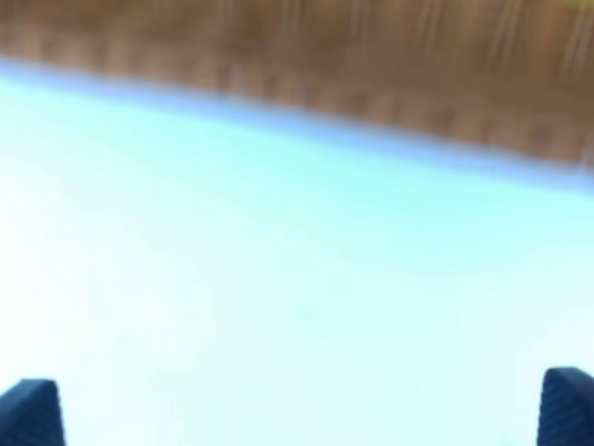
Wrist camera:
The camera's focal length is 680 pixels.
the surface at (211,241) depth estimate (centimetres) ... 28.9
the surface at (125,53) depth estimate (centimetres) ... 21.9
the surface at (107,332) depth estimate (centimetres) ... 30.2
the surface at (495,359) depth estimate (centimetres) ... 28.8
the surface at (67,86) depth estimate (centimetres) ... 28.2
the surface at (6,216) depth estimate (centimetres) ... 29.5
